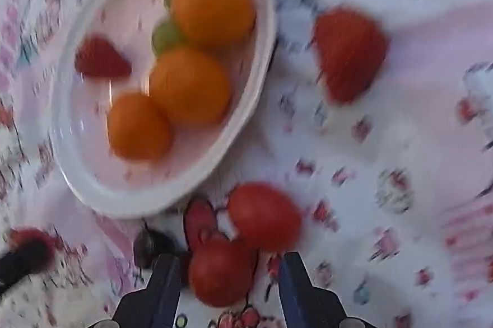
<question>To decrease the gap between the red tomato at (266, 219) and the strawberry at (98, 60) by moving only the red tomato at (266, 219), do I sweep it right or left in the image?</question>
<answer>left</answer>
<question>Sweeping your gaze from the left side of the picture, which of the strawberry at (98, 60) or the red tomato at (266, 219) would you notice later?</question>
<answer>the red tomato</answer>
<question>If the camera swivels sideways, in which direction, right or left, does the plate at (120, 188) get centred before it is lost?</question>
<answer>left</answer>
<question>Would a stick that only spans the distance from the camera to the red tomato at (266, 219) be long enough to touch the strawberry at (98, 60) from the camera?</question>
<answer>no</answer>
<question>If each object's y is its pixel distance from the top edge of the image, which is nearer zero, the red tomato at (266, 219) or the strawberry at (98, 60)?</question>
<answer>the strawberry</answer>
